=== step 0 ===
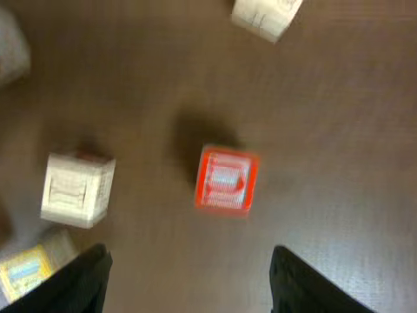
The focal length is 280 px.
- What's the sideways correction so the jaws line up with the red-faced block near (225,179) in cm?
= 2.0 right
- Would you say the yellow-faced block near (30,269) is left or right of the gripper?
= left
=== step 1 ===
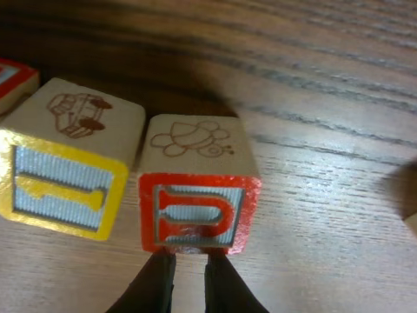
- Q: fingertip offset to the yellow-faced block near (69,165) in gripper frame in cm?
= 2.7 left, 4.2 up and 1.4 back
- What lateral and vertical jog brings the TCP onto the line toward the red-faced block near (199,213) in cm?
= 0.3 right and 2.6 up
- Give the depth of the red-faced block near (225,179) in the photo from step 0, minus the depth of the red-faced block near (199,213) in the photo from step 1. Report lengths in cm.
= 7.8
